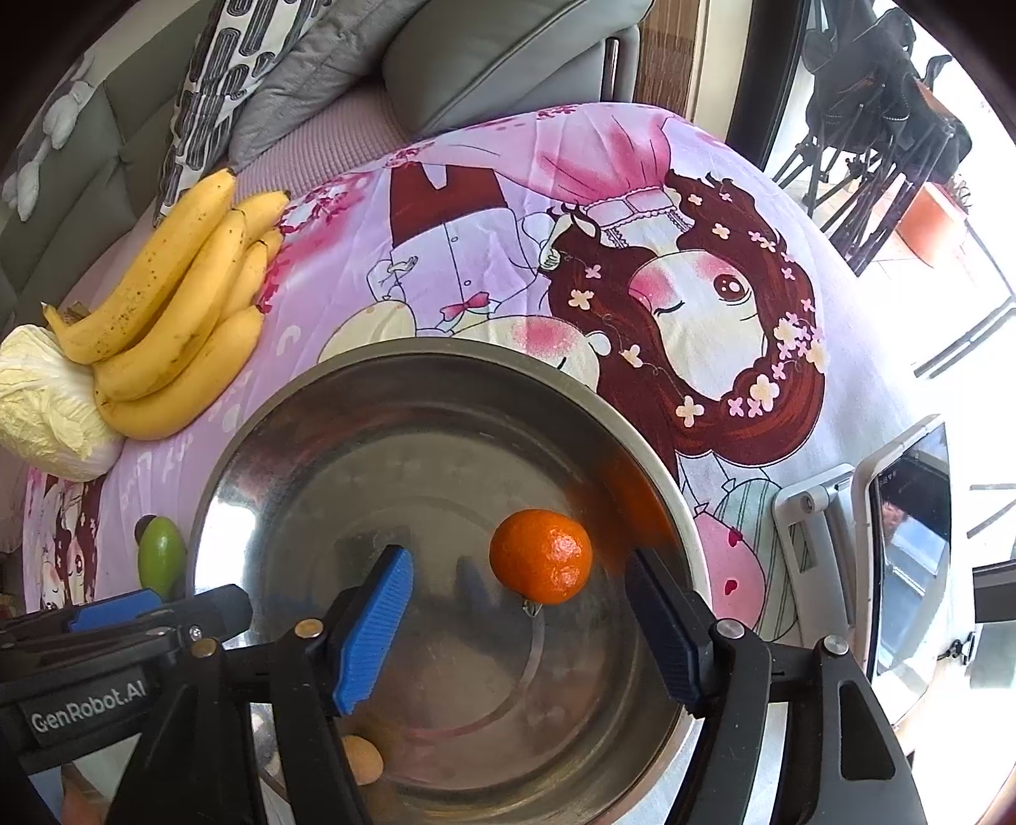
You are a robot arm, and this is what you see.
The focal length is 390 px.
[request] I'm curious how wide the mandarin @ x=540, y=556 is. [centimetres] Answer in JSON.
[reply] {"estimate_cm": 3.5}
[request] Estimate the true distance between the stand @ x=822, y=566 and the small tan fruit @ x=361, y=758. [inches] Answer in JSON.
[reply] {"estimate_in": 9.1}
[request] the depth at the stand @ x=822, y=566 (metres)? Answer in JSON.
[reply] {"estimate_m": 0.132}
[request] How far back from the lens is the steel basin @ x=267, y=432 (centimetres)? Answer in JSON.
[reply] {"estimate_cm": 15.9}
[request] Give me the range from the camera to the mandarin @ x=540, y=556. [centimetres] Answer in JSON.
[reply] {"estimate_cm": 12.6}
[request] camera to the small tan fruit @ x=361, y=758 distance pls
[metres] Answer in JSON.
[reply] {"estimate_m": 0.129}
